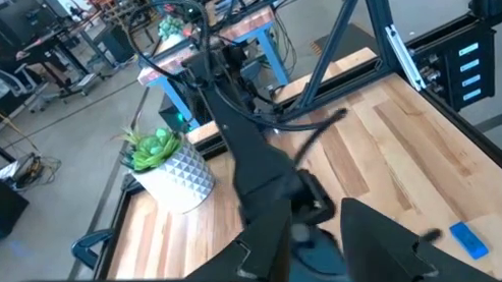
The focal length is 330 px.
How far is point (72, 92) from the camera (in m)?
5.46
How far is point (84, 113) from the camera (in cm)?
480.1
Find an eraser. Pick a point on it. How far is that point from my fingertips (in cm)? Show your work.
Where the fingertips would meet: pixel (321, 215), depth ≈ 11.0 cm
Eraser: pixel (467, 241), depth ≈ 42.2 cm
Forward = object depth − fingertip depth = 42.2 − 11.0 = 31.2 cm
Right of the fingertips ≈ 21.7 cm
Down from the fingertips ≈ 9.0 cm
Distance = √(forward² + right² + down²) = √(31.2² + 21.7² + 9.0²) = 39.1 cm
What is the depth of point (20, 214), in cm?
315.8
